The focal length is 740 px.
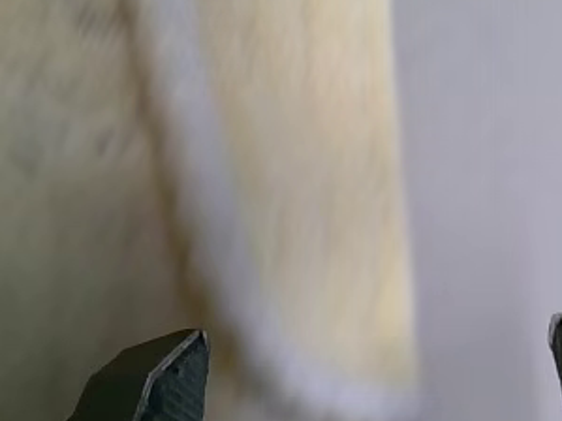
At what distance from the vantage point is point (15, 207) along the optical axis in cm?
9.2

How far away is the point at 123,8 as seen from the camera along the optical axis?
101mm

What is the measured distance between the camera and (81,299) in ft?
0.31

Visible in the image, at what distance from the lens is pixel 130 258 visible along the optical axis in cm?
9.9

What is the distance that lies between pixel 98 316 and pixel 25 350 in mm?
10

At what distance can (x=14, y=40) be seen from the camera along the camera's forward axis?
0.308 feet

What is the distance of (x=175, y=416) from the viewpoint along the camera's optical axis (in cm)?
7.9

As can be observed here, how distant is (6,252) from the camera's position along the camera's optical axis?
3.56 inches

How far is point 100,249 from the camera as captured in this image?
97 millimetres

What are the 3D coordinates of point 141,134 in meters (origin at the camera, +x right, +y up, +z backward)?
(-0.018, 0.010, -0.101)

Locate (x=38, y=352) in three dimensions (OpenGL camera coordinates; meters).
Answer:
(-0.030, -0.017, -0.091)

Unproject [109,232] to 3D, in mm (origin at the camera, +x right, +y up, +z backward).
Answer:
(-22, -3, -98)

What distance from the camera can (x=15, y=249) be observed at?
0.299ft
